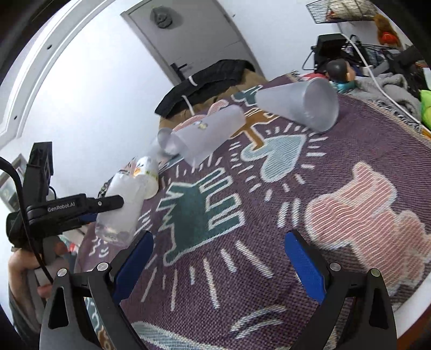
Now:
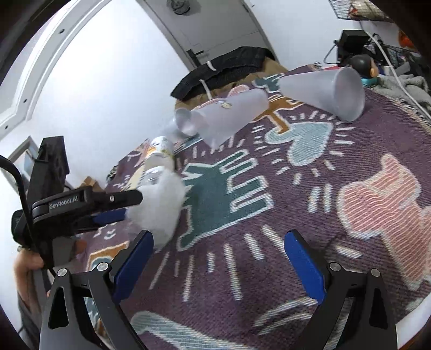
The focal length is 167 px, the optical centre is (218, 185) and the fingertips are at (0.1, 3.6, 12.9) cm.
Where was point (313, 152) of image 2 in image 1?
[285, 167]
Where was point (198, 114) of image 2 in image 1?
[177, 137]
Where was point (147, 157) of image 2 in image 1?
[134, 178]
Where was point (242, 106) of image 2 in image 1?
[219, 125]
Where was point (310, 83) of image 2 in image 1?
[283, 96]
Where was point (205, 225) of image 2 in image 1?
[187, 242]
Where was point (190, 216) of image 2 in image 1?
[173, 234]
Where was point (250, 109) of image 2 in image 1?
[227, 126]
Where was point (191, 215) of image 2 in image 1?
[174, 233]
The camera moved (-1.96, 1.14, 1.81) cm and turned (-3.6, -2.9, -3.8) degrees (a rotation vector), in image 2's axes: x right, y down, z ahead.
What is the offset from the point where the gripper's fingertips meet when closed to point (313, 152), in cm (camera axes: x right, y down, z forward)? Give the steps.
In image 1: (285, 167)
Lens distortion: too large to triangulate
Depth by eye ≈ 18.4 cm
Right of the camera ≈ 12.1 cm
Down from the camera ≈ -4.2 cm
Offset = (right, down, depth) - fingertips = (12.1, -4.2, 18.4) - (0.1, 3.6, 12.9) = (12.0, -7.8, 5.5) cm
Between the fingers? no
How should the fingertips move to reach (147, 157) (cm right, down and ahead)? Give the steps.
In image 1: (134, 178)
Lens distortion: small
Without the rotation = (134, 178) rotated by (3.6, 2.9, 3.8) degrees = (145, 163)
Parallax in y = 163 - 157 = 6 px, too small to triangulate
Depth by eye ≈ 30.7 cm
Right of the camera ≈ -14.0 cm
Down from the camera ≈ -5.5 cm
Offset = (right, down, depth) - fingertips = (-14.0, -5.5, 30.7) - (0.1, 3.6, 12.9) = (-14.1, -9.1, 17.8) cm
Between the fingers? no
